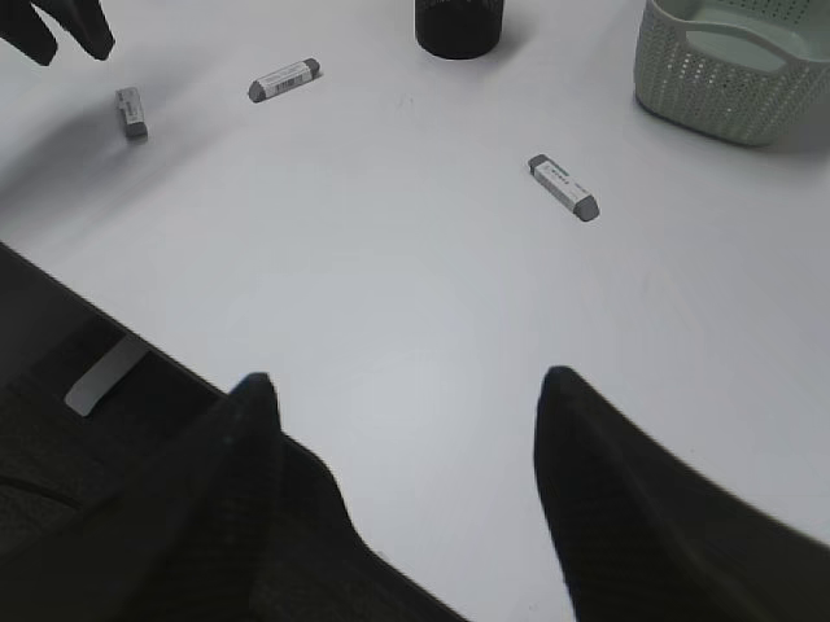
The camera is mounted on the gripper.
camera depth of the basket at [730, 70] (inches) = 17
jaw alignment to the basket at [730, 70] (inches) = right 9, then up 1
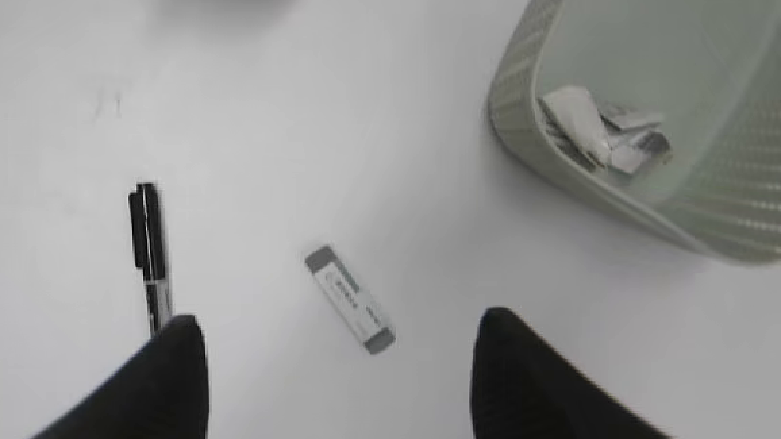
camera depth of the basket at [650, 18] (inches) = 14
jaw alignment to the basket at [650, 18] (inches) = right 6, then up 1
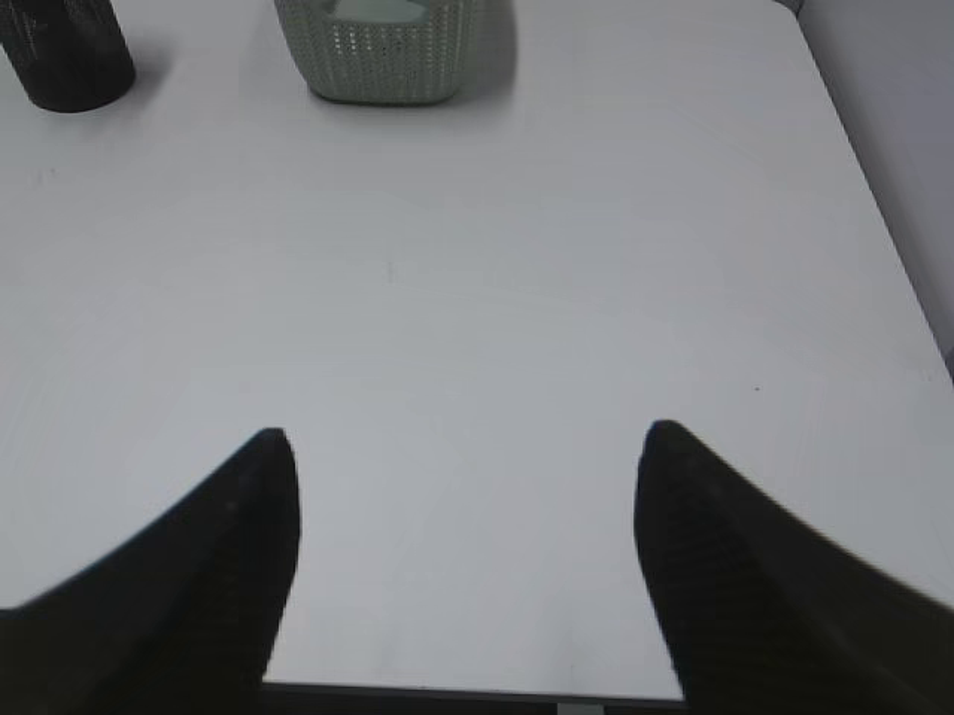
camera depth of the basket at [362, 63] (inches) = 20
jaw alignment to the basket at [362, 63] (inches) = left 3, then up 1
